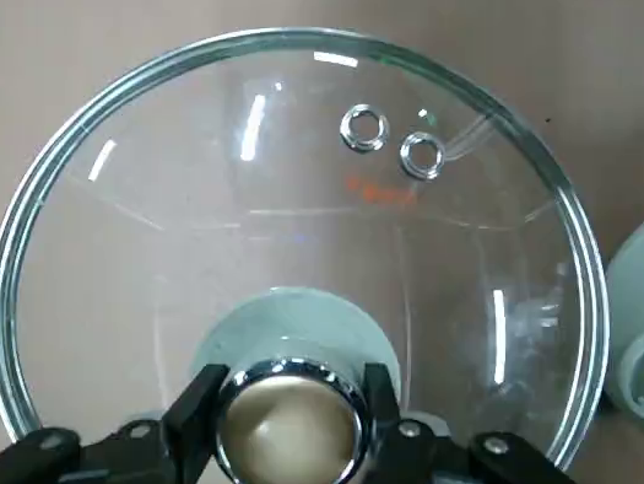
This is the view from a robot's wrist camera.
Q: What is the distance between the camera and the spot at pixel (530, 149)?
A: 184 mm
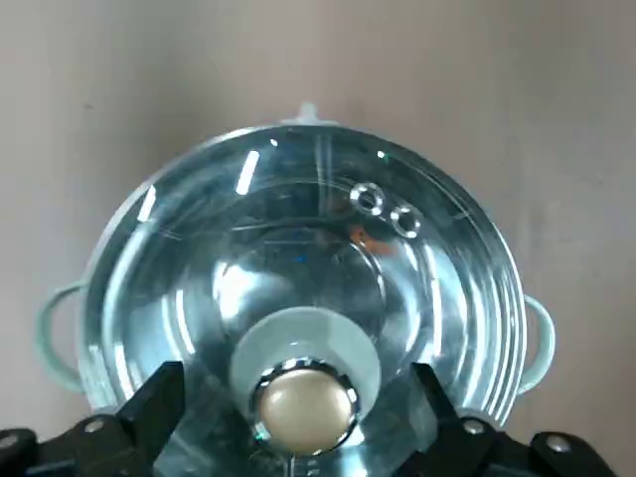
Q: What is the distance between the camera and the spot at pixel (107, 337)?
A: 215 mm
